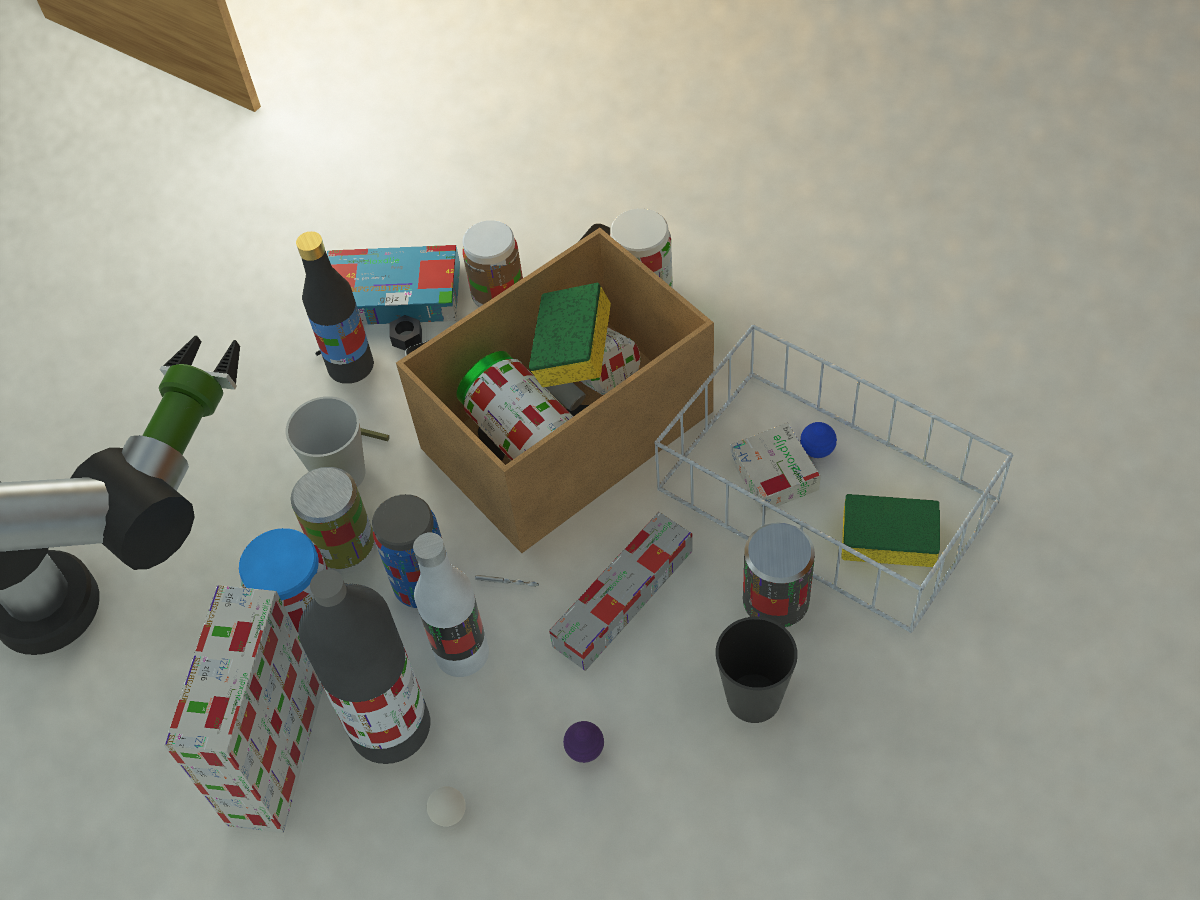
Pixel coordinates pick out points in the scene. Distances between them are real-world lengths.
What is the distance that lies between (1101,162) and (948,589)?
71.3cm

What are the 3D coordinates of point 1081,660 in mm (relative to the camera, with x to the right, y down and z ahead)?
(516, 226, 1544)

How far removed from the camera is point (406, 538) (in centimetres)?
152.0

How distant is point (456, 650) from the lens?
1528 millimetres

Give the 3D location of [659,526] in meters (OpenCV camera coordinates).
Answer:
(0.067, 0.086, 1.626)

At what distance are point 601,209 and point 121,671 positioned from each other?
864 mm

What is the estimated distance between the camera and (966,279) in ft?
6.086

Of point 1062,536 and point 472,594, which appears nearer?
point 472,594

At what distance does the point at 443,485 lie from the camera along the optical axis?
1726 millimetres

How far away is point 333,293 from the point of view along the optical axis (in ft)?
5.575

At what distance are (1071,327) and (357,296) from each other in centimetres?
90.4

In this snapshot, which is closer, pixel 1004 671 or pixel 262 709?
pixel 262 709

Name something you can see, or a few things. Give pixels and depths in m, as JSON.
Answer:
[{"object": "can", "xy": [333, 516], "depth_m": 1.581}, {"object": "box", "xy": [621, 591], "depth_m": 1.582}]

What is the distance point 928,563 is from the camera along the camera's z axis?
1612 mm

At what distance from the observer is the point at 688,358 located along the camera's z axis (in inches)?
64.41

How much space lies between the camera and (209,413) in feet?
5.279

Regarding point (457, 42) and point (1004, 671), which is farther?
point (457, 42)

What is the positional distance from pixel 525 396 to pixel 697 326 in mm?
212
